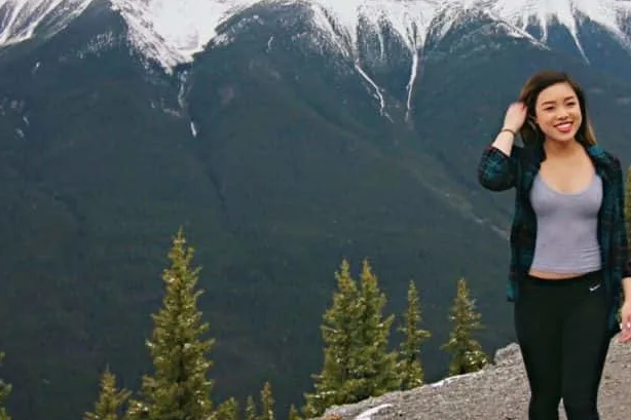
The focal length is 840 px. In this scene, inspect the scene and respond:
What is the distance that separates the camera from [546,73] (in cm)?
669

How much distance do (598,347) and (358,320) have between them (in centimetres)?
3660

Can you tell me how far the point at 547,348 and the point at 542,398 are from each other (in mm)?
578

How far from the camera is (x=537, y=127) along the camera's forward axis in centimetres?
693

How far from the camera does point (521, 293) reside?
281 inches

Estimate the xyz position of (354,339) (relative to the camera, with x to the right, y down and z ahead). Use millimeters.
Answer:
(2111, 6401, 43185)

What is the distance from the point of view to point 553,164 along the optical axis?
6.82 m

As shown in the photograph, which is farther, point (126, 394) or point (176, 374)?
point (126, 394)

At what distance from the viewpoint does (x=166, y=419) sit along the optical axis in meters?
36.5

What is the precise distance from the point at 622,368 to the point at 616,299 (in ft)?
27.8

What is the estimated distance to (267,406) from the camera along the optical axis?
50390mm

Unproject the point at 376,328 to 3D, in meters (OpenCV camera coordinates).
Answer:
(3.26, 5.93, 43.48)

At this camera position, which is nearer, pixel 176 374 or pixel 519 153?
pixel 519 153

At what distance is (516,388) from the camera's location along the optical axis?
14.1 metres

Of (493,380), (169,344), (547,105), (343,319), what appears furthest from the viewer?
(343,319)

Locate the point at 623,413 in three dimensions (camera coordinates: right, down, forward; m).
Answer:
(4.43, 2.93, 11.89)

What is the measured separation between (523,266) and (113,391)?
4535 centimetres

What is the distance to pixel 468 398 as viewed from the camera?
1395 cm

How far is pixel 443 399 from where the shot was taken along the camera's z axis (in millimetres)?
14122

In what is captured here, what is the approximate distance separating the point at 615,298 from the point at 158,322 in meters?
32.0

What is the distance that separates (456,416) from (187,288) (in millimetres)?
25097

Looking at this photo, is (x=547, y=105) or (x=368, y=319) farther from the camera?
(x=368, y=319)

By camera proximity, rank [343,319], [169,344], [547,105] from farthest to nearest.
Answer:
[343,319]
[169,344]
[547,105]
